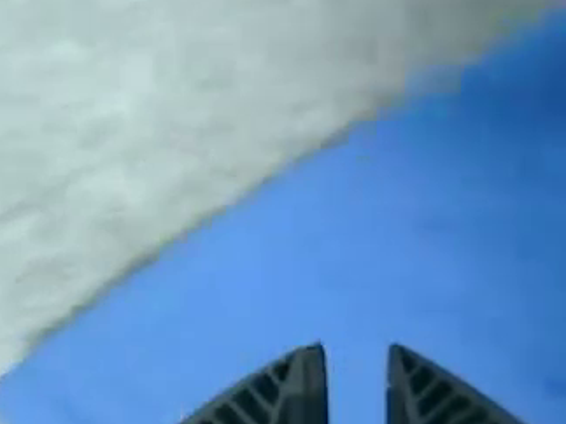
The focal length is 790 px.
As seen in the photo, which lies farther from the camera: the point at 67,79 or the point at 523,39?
The point at 67,79.
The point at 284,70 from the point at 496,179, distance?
70mm.
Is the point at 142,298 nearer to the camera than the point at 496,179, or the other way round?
The point at 496,179.
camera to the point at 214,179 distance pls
243mm.
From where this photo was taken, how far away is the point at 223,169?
242mm.
